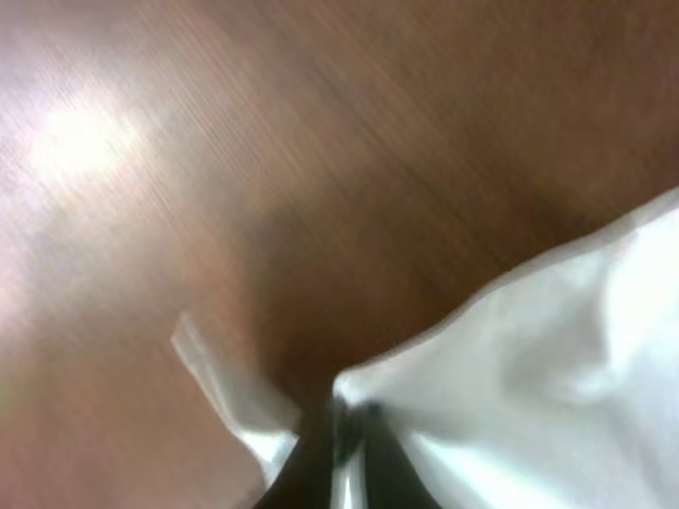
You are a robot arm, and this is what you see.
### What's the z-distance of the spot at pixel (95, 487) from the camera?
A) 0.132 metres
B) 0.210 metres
B) 0.210 metres

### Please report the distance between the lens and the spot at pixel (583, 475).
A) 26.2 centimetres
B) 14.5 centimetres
B) 14.5 centimetres

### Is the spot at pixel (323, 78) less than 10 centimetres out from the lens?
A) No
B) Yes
A) No

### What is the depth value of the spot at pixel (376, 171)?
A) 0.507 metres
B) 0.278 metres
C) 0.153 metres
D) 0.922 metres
C) 0.153 metres

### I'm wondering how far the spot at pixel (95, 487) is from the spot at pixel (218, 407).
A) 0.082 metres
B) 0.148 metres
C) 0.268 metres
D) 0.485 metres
A) 0.082 metres

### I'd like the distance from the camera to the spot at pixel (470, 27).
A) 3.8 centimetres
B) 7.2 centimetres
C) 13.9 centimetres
C) 13.9 centimetres

